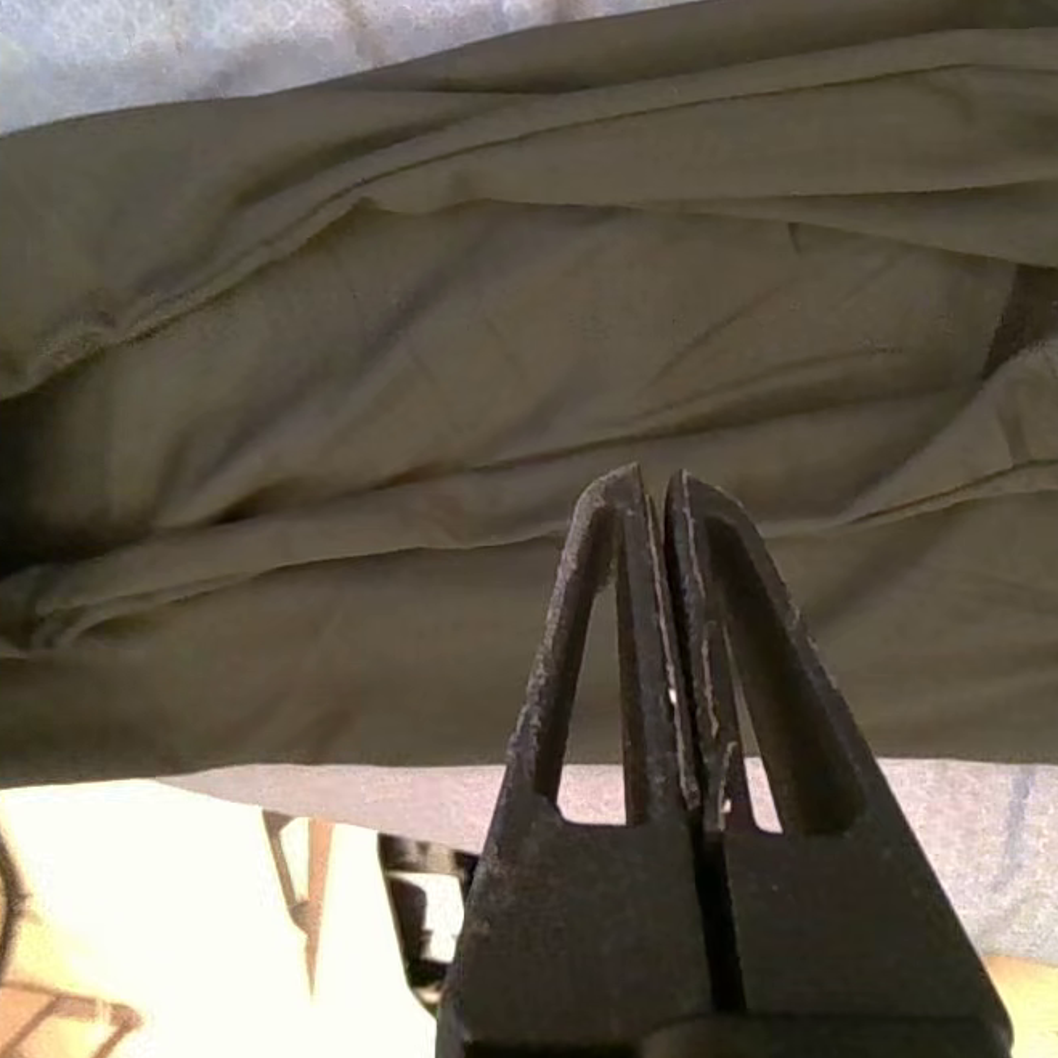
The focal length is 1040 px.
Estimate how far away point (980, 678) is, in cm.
30.5
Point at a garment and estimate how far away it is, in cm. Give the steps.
Pixel: (77, 504)
Opposite edges: (385, 69), (467, 761)
Size in pixels = √((467 − 385)² + (761 − 69)²) = 697 px
Real size ≈ 23.1 cm
Distance from the camera = focal length × real size / size in pixels = 1040 × 23.1 / 697 = 34.5 cm
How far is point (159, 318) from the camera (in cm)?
33.7
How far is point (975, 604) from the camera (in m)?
0.30
